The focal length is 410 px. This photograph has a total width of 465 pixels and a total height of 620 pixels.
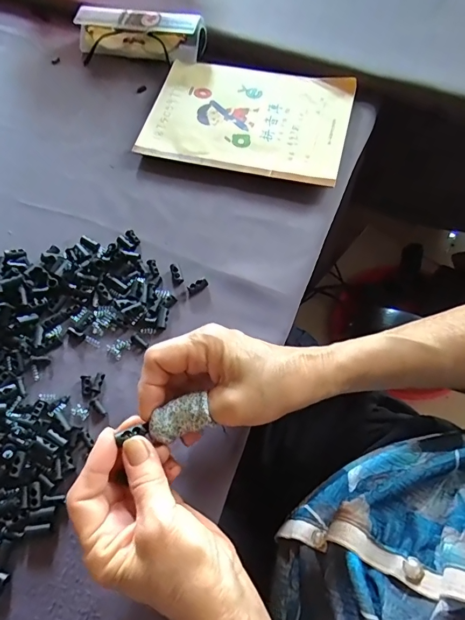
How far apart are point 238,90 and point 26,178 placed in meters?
0.248

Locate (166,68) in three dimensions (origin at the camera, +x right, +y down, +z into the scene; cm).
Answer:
(-7.7, -28.4, 48.4)

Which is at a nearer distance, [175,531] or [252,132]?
[175,531]

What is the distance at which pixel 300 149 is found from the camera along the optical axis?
41.9 cm

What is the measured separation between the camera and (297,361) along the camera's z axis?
26.3 cm

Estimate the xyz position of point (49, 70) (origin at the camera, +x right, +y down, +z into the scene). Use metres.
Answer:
(-0.225, -0.295, 0.507)

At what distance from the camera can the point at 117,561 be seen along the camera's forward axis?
219 millimetres

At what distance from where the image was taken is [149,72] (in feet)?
1.609

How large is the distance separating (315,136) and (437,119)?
15.2 centimetres

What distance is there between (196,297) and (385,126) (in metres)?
0.329

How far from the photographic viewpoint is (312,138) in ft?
1.392

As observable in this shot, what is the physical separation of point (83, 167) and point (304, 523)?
396 mm

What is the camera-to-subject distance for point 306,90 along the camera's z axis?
0.454 m

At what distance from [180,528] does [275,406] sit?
0.086 metres

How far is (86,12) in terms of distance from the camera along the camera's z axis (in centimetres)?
49.3

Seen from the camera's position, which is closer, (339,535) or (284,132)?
(339,535)

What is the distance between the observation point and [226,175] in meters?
0.417

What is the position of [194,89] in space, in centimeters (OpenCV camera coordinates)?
(-4.2, -24.7, 46.1)

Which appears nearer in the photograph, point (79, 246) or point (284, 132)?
point (79, 246)

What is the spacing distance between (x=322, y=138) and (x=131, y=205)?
208mm

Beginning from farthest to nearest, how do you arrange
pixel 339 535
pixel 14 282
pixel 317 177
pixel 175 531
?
pixel 317 177 > pixel 14 282 > pixel 339 535 > pixel 175 531

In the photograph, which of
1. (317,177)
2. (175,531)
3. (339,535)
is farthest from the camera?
(317,177)

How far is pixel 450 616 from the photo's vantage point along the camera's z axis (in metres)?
0.209
